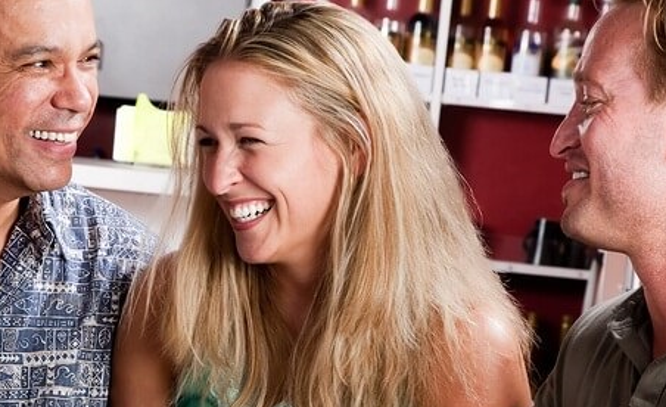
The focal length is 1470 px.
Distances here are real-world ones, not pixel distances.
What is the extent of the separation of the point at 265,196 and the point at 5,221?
41 centimetres

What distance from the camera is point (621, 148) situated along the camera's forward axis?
169 centimetres

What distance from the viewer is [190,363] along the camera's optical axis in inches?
79.8

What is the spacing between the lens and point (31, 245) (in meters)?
2.12

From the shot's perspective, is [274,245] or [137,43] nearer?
[274,245]

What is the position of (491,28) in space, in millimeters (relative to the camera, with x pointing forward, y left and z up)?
(6457, -679, 752)

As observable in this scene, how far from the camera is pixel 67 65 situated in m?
2.17

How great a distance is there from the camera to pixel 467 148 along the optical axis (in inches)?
266

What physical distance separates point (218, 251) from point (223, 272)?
32 millimetres

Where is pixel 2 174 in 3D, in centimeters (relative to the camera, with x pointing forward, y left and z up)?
(208, 47, 4)

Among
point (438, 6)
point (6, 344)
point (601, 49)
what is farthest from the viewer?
point (438, 6)

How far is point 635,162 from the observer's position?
1681 millimetres

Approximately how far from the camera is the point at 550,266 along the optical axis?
6.31 meters

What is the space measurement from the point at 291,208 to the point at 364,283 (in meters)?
0.15

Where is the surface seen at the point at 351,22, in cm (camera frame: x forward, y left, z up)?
(210, -3, 26)

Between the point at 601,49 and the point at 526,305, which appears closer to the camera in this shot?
the point at 601,49

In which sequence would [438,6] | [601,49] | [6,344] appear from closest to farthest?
[601,49], [6,344], [438,6]

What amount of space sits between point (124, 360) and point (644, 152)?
82 centimetres

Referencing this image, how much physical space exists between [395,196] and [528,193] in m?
4.83

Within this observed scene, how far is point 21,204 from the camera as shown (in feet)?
7.16

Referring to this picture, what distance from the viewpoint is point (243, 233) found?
2.04m

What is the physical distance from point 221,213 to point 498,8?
14.8 feet
